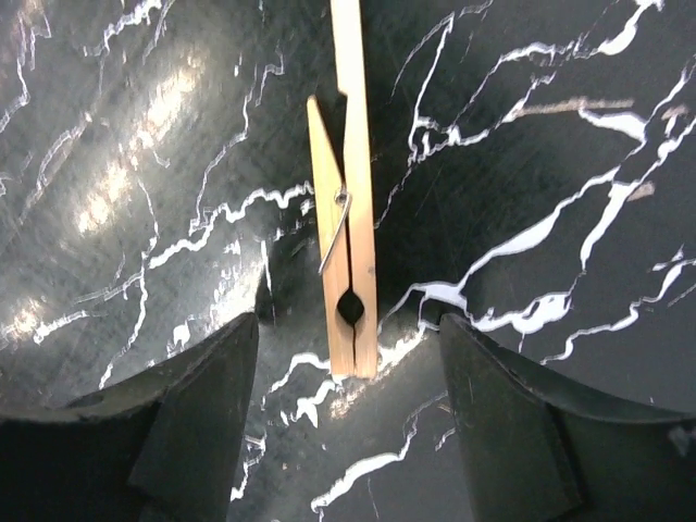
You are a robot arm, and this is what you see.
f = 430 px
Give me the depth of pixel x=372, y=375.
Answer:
Approximately 14.8 cm
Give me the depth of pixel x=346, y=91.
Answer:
Approximately 11.9 cm
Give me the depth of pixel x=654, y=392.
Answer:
Approximately 15.6 cm
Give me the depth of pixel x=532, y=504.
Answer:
Approximately 7.3 cm
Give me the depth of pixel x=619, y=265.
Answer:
Approximately 14.1 cm
